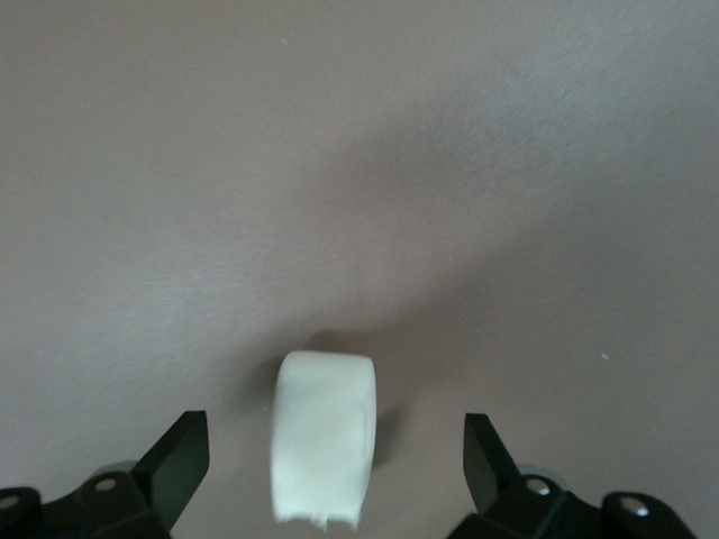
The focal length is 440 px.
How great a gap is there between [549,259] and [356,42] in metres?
0.121

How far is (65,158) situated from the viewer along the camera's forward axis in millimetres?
177

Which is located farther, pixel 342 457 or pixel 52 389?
pixel 52 389

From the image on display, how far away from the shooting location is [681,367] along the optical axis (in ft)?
0.624

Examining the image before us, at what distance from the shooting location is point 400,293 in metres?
0.185

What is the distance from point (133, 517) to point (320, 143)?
0.140 metres

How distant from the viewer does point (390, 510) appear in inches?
7.65

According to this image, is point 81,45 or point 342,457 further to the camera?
point 81,45

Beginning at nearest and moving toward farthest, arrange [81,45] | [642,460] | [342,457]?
[342,457] < [81,45] < [642,460]

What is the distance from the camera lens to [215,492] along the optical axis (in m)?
0.192

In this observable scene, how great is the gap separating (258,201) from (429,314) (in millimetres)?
86

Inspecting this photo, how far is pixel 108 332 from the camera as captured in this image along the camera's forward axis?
0.184 metres

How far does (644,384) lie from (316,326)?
0.481 feet

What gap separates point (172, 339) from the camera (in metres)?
0.185

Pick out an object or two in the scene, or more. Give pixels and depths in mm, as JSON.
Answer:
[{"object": "bun", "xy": [324, 438], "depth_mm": 153}]

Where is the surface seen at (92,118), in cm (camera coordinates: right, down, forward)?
(-11.0, -6.4, 17.6)

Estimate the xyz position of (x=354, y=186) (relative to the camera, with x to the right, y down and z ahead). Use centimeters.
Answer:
(-0.4, -3.6, 18.0)

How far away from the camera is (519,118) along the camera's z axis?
17.9cm
